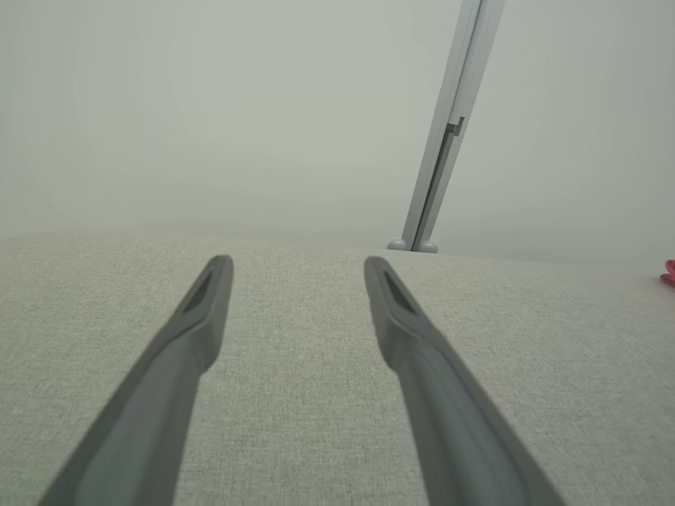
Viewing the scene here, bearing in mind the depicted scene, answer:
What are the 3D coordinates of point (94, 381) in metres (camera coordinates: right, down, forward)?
(-0.165, 0.088, 0.220)

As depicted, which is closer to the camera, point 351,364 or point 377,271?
point 377,271

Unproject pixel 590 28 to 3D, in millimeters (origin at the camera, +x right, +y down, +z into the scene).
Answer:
(431, -383, 589)

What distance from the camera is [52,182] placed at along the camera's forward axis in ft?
2.137

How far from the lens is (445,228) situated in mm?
773

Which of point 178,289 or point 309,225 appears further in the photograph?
point 309,225

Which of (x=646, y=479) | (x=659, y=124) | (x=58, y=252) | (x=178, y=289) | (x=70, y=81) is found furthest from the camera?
(x=659, y=124)

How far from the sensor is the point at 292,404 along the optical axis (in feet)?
0.751

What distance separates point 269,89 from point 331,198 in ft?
0.783

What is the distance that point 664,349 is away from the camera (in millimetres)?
337

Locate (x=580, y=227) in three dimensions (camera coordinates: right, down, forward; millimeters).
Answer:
(530, -57, 787)

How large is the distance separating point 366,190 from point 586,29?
459 mm

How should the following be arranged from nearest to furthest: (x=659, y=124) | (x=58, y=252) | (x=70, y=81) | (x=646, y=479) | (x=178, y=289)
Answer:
(x=646, y=479) → (x=178, y=289) → (x=58, y=252) → (x=70, y=81) → (x=659, y=124)

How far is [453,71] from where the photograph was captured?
24.09 inches

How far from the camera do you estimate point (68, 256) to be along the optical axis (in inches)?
14.01

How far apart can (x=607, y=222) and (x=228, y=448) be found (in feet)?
2.935

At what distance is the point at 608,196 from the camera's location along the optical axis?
2.467 feet

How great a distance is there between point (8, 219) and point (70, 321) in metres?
0.677

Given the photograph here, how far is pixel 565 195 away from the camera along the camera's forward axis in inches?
29.39

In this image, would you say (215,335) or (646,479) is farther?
(646,479)

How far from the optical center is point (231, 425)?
0.210 meters

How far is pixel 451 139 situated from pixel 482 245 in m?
0.258

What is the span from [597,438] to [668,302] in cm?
30.3
